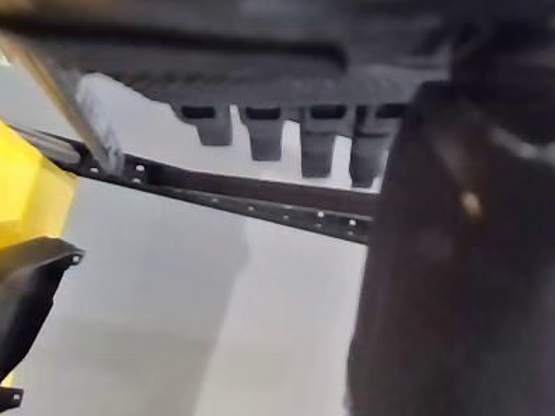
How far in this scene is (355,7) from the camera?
50 mm

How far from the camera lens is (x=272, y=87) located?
0.067m

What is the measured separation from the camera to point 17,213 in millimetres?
372

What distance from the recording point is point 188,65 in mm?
62

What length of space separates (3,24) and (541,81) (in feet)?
0.220

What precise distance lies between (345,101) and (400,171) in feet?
0.064

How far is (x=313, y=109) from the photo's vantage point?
0.119m

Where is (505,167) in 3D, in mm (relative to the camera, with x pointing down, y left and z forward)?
(-4, -25, 45)

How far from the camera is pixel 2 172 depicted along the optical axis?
313 millimetres

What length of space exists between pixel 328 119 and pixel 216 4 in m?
0.077

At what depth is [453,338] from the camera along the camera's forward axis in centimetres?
5.0

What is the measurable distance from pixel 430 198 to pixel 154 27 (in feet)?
0.134

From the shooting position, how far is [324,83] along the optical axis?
64 millimetres

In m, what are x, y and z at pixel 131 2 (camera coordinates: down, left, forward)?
(-0.025, 0.018, 0.050)

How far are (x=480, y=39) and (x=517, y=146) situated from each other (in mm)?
15

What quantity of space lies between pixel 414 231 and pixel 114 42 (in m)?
0.047

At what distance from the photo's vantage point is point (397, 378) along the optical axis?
56 mm

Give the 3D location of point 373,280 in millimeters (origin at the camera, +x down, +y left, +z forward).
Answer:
(11, -14, 60)
